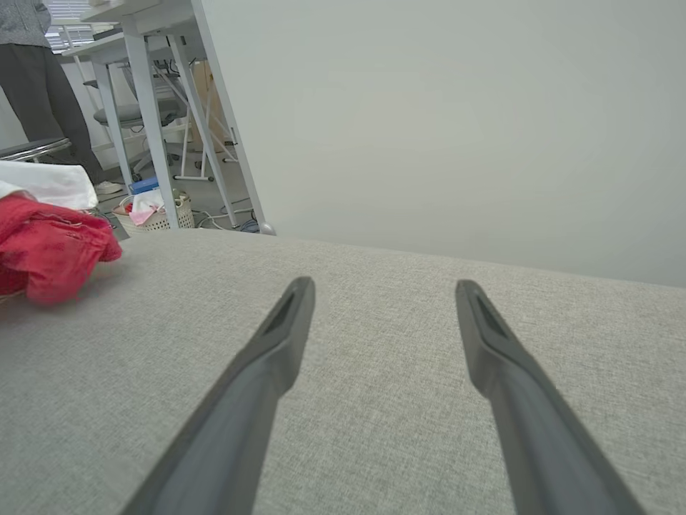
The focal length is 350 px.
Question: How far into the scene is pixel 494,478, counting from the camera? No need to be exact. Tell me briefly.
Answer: Approximately 0.15 m.

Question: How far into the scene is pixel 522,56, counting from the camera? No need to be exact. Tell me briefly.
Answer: Approximately 0.40 m.

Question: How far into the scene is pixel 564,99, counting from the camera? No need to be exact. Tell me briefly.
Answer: Approximately 0.40 m.

